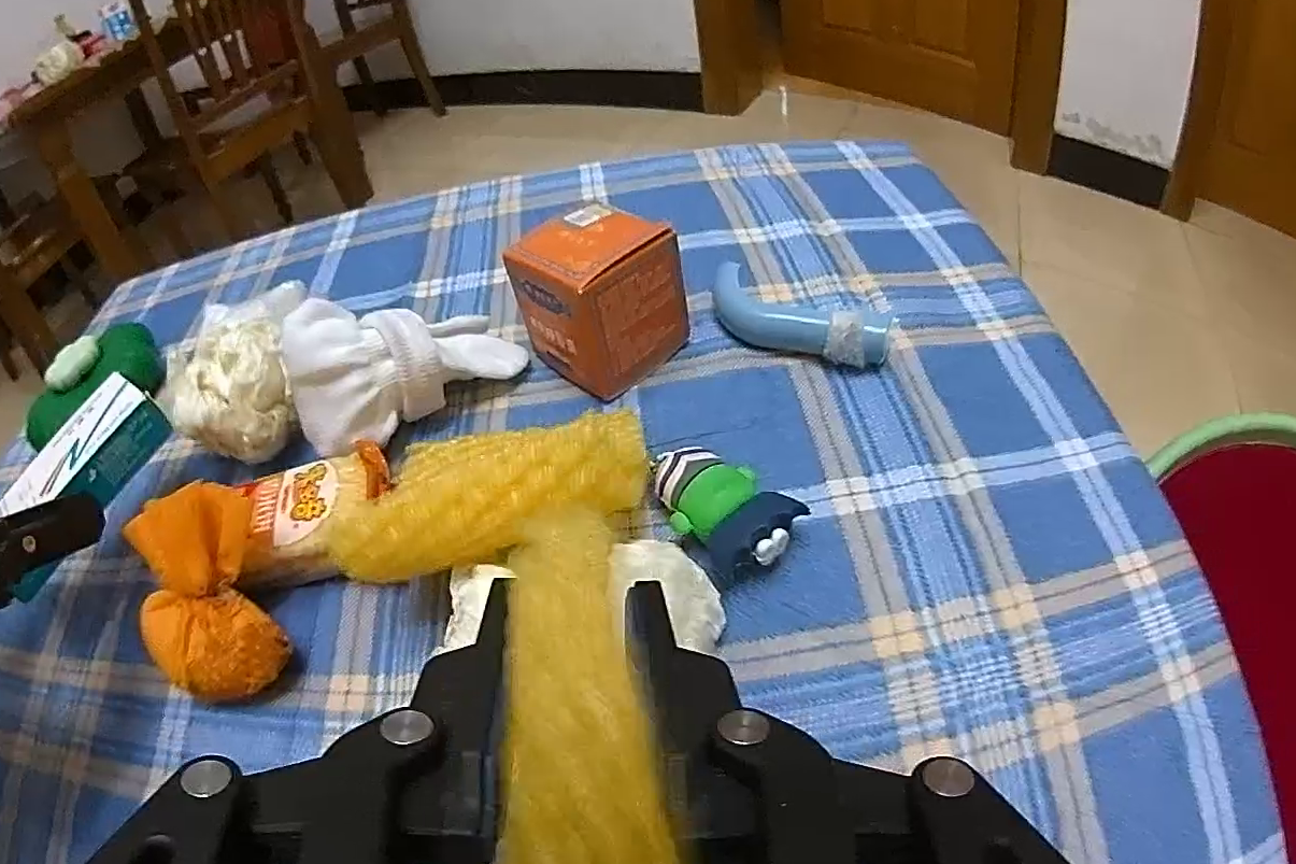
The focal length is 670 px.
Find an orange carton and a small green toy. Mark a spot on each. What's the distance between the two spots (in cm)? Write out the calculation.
Orange carton: pixel (597, 295), depth ≈ 20.5 cm
Small green toy: pixel (726, 510), depth ≈ 17.4 cm
Gap in the image plane ≈ 7.2 cm
Depth gap = 20.5 - 17.4 = 3.1 cm
Straight-line distance = √(gap in the image plane² + depth gap²) = √(7.2² + 3.1²) = 7.8 cm
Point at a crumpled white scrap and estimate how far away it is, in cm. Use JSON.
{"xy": [683, 585], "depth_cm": 14.8}
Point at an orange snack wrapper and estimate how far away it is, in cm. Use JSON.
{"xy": [307, 515], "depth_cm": 19.4}
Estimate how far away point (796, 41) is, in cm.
179.8
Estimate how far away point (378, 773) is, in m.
0.067
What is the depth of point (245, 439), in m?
0.224
